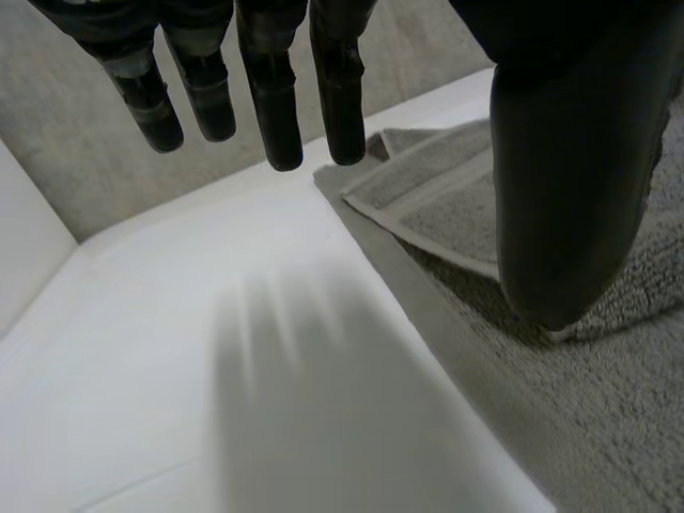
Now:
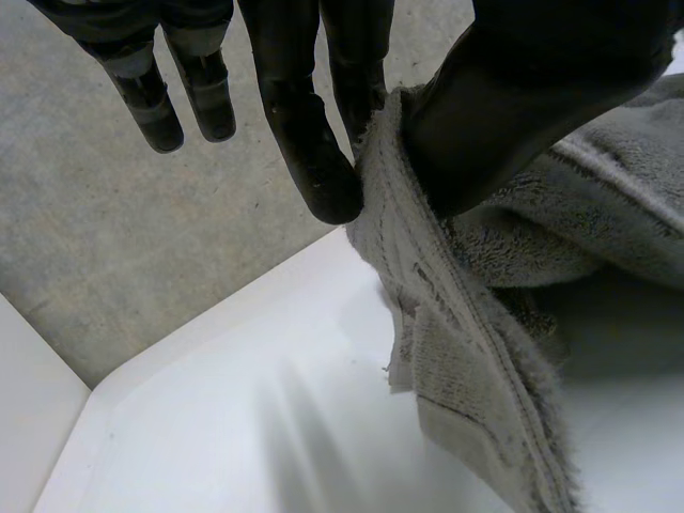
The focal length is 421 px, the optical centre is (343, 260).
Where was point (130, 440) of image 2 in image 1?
[105, 285]
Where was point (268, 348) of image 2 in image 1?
[250, 221]
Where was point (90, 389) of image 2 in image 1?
[77, 242]
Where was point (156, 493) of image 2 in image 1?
[118, 325]
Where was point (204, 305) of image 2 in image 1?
[199, 182]
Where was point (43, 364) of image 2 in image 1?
[32, 208]
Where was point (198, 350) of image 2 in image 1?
[184, 218]
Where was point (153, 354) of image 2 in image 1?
[142, 219]
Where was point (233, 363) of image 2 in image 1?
[214, 231]
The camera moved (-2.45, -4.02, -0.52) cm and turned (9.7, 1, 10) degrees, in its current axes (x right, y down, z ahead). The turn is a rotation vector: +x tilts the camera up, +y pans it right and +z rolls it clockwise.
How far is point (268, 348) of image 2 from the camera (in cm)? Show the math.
Match in image 1: (250, 221)
Lens distortion: small
Corrected for the turn = (250, 221) rotated by (-9.7, -1, -10) degrees = (243, 310)
Parallax in y = 310 - 348 = -38 px
Pixels from centre = 310 - 260 = 50 px
Depth = (focal length * move down - pixels from centre * move ahead) / parallax = (421 * (-4.02) - 50 * (-0.52)) / (-38) = (-1692.42 - (-26)) / (-38) = -1666.42 / (-38) = 43.9 cm
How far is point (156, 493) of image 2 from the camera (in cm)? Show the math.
Match in image 1: (118, 325)
Lens distortion: small
Corrected for the turn = (118, 325) rotated by (-9.7, -1, -10) degrees = (119, 443)
Parallax in y = 443 - 493 = -50 px
Pixels from centre = 443 - 260 = 183 px
Depth = (focal length * move down - pixels from centre * move ahead) / parallax = (421 * (-4.02) - 183 * (-0.52)) / (-50) = (-1692.42 - (-95.16)) / (-50) = -1597.26 / (-50) = 31.9 cm
